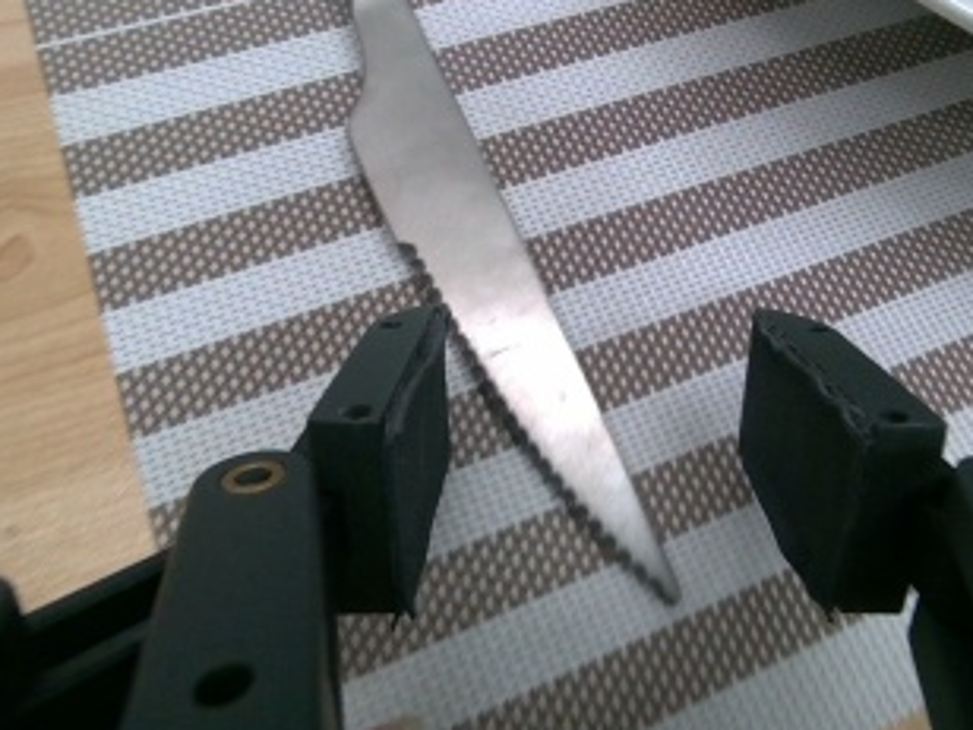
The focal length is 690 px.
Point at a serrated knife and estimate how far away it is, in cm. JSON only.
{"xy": [415, 143], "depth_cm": 12.5}
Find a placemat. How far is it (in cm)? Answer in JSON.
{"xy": [778, 150], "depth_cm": 13.4}
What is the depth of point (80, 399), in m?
0.107
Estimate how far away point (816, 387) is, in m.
0.078
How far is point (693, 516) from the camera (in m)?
0.109
